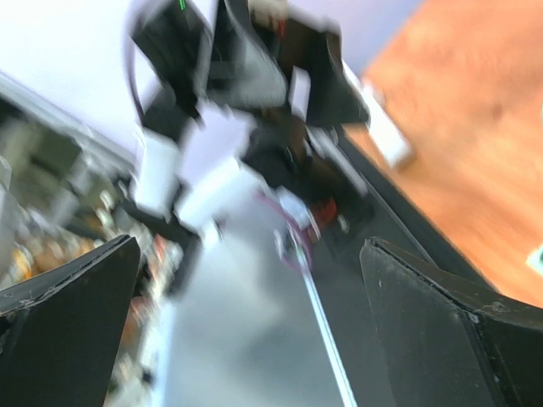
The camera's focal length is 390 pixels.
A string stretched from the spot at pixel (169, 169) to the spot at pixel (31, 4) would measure 18.5 inches.
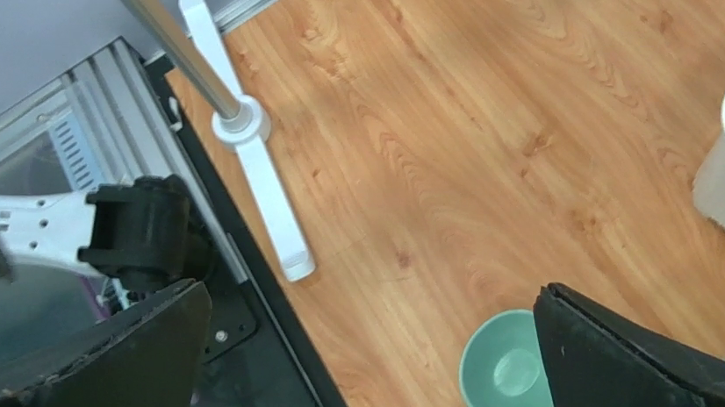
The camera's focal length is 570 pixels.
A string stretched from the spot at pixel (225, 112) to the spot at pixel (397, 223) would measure 8.0 inches.
